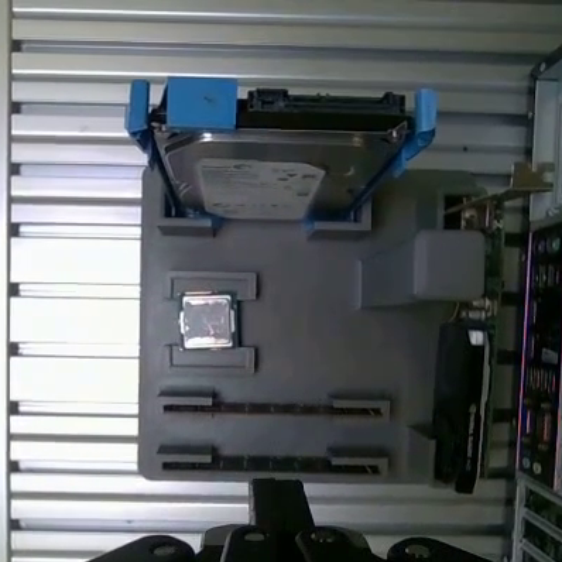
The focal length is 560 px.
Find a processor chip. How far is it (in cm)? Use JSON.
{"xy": [205, 314], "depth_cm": 35.0}
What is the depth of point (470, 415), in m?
0.296
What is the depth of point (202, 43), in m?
0.362
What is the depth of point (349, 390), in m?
0.364
